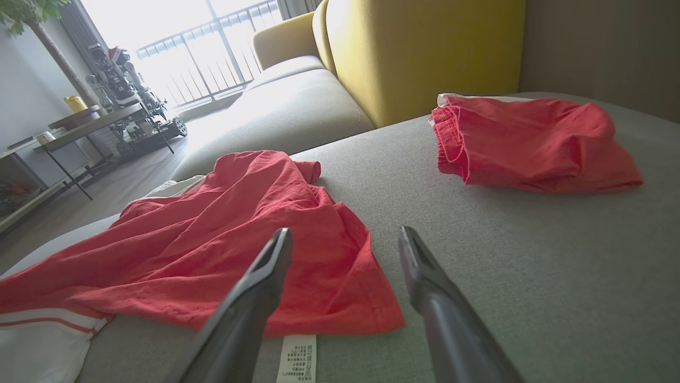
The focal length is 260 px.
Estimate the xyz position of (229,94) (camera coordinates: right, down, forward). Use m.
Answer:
(-1.326, -1.165, 3.178)

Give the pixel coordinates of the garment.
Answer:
[222,233]

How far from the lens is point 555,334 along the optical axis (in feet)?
0.464

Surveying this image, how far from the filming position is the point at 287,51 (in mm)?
2269

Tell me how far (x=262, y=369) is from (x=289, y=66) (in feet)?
6.335

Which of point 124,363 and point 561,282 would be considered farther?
point 124,363

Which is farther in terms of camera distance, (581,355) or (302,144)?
(302,144)

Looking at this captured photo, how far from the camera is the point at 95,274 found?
25.5 cm

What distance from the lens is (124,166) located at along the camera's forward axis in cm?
225.2

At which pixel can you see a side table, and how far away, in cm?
(79, 128), 181.2 cm

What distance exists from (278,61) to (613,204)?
2551mm

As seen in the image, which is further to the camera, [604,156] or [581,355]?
[604,156]

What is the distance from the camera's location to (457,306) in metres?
0.066

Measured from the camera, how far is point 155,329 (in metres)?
0.209

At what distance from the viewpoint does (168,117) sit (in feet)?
8.255

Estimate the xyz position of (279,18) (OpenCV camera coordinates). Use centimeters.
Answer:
(-66.3, -190.4, 289.1)

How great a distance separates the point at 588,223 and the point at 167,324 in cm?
33.1

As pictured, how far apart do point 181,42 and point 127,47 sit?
580 millimetres

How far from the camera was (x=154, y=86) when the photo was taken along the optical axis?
304.8cm
